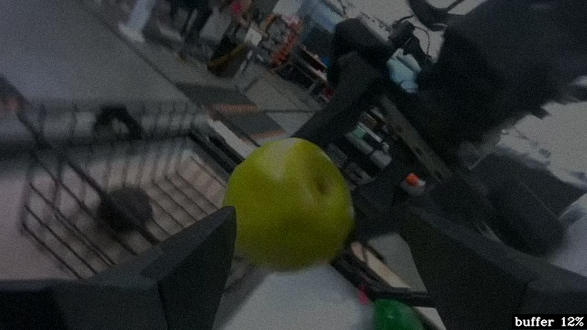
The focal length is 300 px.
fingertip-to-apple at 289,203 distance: 1.7 in.
